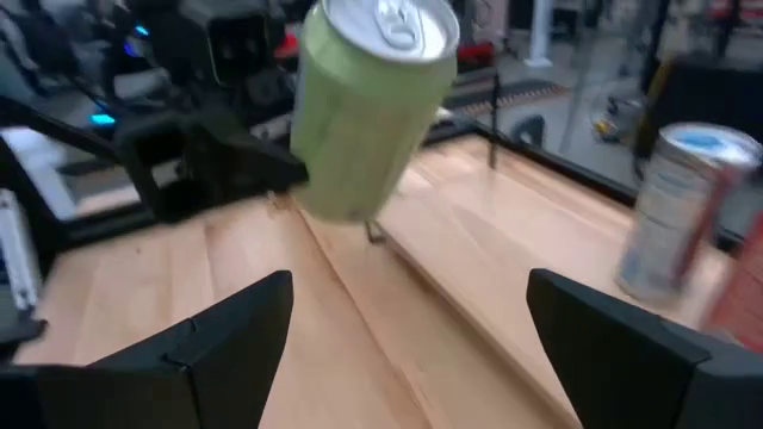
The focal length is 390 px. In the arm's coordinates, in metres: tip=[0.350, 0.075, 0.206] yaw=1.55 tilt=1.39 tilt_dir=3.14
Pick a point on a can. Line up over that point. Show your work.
Can: at (377, 51)
Going straight down, the gripper lands: below the image
Error right in the image ≈ -0.004 m
Error up in the image ≈ 0.061 m
Image right, in the arm's axes = (cos(yaw), sin(yaw)) = (cos(1.55), sin(1.55)) = (0.021, 1.000)
Image up, in the arm's axes = (-sin(yaw), cos(yaw)) = (-1.000, 0.021)
Move = error right × image right + error up × image up = -0.004 × (0.021, 1.000) + 0.061 × (-1.000, 0.021) = (-0.061, -0.003) m
Goal = tip + move = (0.350, 0.075) + (-0.061, -0.003) = (0.289, 0.072) m
Distance to move = √((-0.061)² + (-0.003)²) = 0.061 m
Already lined up (within 0.02 m)? 0.061 ≥ 0.02, so no
